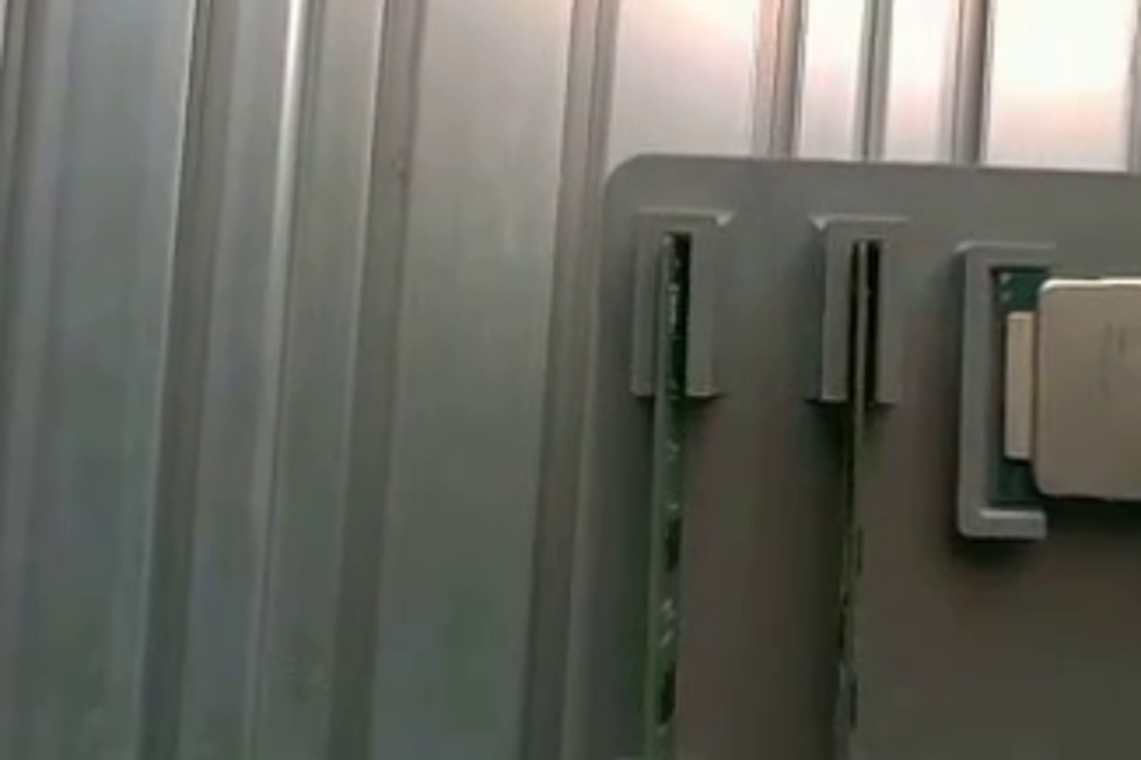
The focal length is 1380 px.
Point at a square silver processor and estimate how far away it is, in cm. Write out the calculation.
Position in the image: (1132, 351)
Endpoints: (1127, 499), (1133, 282)
Apparent span = √((1133 - 1127)² + (499 - 282)²) = 217 px
True span ≈ 4.3 cm
Distance = focal length · true span / apparent span = 1380 · 4.3 / 217 = 27.3 cm
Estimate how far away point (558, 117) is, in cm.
29.0
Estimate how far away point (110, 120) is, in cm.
28.7
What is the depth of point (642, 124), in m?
0.290
